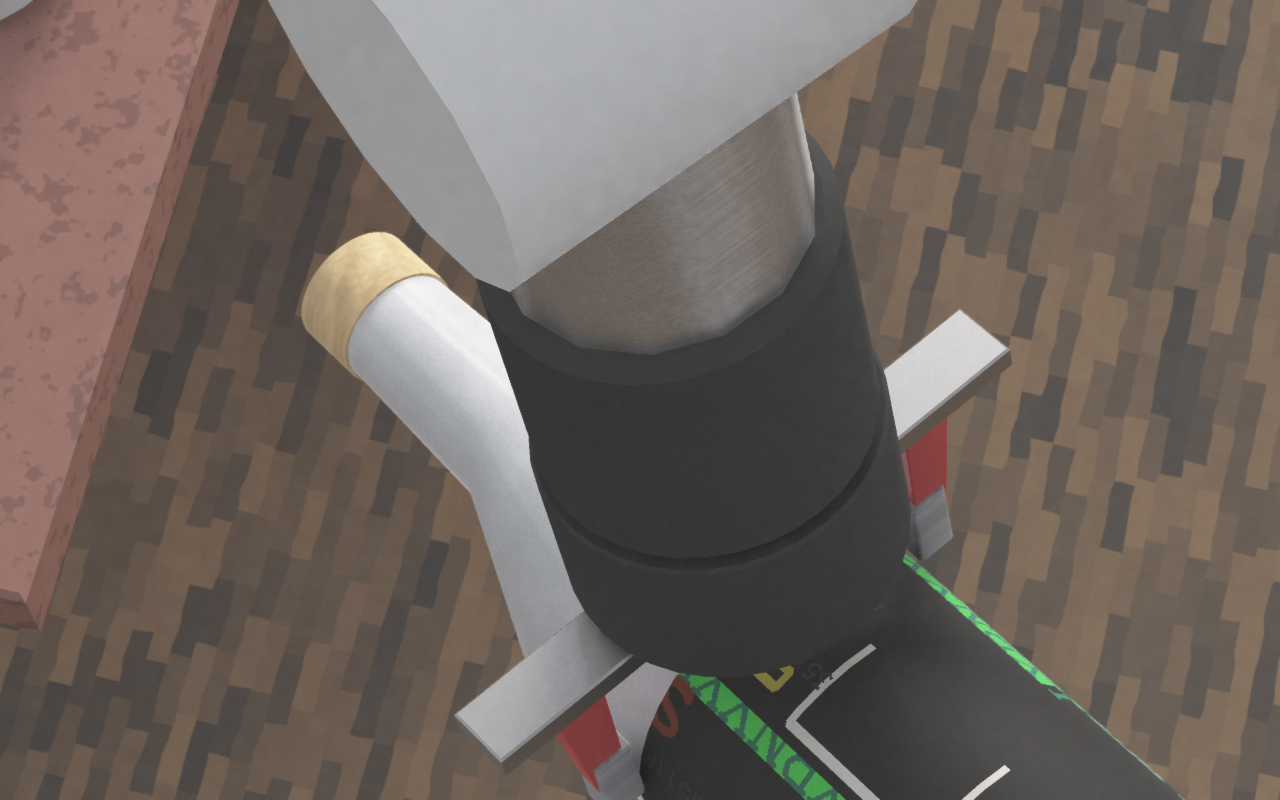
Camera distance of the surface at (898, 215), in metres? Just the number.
1.83
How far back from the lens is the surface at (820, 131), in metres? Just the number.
1.85
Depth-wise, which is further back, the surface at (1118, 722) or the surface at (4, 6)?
surface at (1118, 722)
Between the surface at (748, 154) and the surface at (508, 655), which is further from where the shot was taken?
surface at (508, 655)
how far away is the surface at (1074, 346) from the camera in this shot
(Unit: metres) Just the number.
1.80
